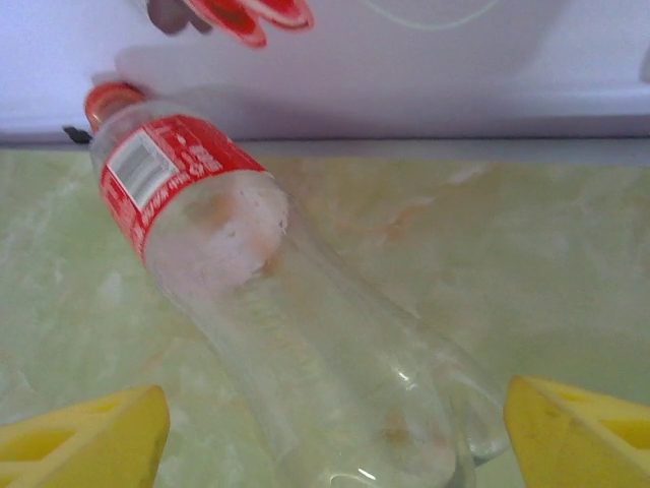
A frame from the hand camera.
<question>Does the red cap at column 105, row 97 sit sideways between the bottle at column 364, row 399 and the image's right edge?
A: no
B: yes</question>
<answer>A</answer>
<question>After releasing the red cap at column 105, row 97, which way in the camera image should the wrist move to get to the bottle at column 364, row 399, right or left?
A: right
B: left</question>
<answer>A</answer>
